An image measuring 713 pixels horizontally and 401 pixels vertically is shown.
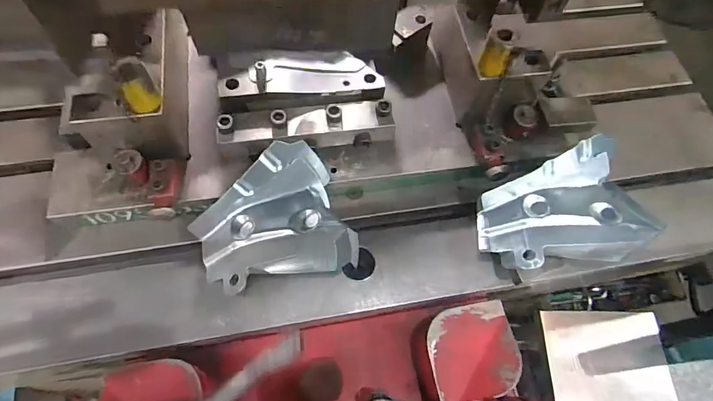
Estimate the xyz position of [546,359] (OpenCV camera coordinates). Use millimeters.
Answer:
(357, 299, 784)

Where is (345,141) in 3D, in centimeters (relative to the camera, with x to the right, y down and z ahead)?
(-1.7, -8.9, 62.8)

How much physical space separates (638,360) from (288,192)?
75.0cm

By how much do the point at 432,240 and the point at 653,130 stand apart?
54.8cm

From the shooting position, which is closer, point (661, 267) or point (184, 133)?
point (184, 133)

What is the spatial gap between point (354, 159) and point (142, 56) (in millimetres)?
323

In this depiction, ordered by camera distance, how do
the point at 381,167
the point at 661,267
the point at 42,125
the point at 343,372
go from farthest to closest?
the point at 661,267 > the point at 42,125 > the point at 381,167 > the point at 343,372

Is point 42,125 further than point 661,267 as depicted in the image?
No

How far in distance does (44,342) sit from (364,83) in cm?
58.6

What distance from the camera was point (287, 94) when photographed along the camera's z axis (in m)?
0.616

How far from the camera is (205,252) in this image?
57.2 cm

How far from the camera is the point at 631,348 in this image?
2.665 feet

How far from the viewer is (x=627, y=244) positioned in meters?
0.572

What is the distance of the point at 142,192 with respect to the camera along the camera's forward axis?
0.594 m

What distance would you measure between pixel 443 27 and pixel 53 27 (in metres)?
0.647

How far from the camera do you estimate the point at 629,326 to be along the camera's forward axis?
824 millimetres

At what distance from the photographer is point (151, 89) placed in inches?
20.02

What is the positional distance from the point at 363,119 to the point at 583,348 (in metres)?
0.607

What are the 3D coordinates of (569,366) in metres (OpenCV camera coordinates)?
(0.398, 0.312, 0.781)

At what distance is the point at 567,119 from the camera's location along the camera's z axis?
67.7 centimetres

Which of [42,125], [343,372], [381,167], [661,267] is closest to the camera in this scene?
[343,372]

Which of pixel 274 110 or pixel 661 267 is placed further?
pixel 661 267

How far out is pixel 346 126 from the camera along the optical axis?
24.43 inches
